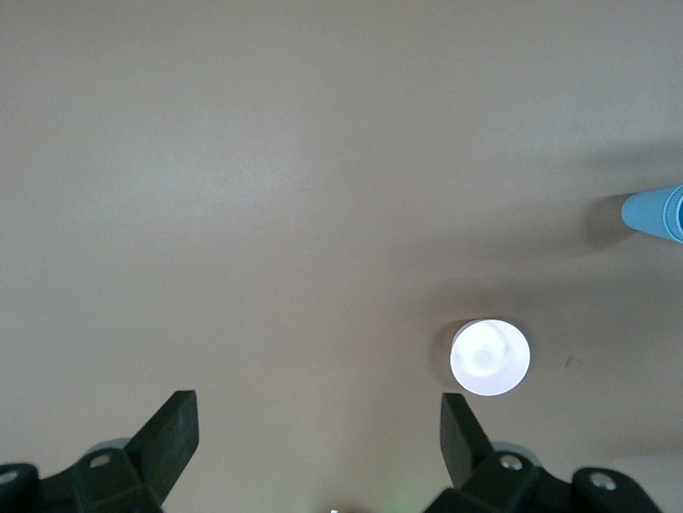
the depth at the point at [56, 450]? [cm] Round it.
70 centimetres

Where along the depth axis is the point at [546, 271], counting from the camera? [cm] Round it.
63 centimetres

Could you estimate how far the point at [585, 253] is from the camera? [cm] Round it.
63 centimetres

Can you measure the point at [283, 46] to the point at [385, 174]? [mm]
239 millimetres

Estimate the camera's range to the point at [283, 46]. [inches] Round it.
24 inches

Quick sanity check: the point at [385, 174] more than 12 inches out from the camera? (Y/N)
Y

